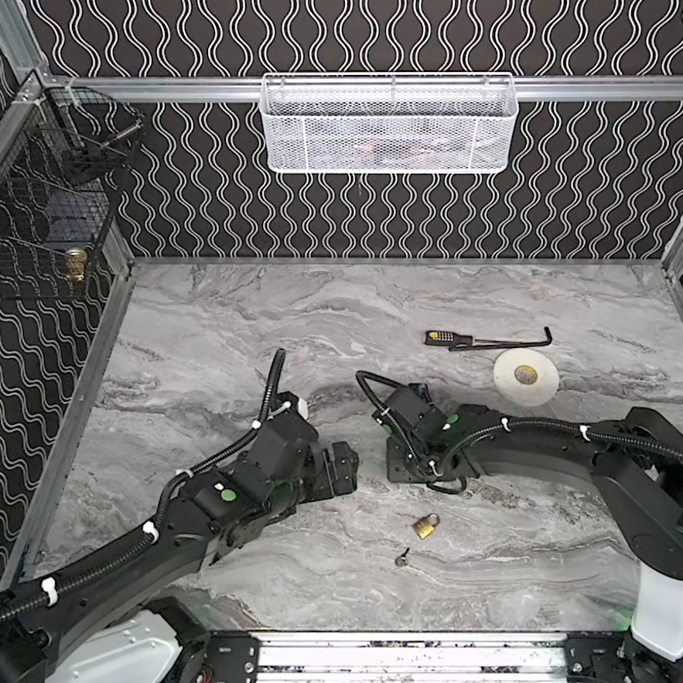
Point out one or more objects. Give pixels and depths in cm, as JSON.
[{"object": "black wire basket", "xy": [36, 216], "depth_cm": 95.6}, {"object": "brass item in basket", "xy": [76, 257], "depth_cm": 82.0}, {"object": "black yellow pry tool", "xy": [452, 340], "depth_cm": 106.9}, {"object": "brass padlock", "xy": [425, 527], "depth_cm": 86.6}]
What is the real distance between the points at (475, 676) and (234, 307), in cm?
74.8
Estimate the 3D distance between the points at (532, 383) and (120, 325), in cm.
79.1
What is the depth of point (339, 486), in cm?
75.5
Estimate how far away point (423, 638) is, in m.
0.79
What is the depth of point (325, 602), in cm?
81.6
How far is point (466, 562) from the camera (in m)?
0.84
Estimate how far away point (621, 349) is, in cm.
108.8
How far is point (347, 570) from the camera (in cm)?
83.5
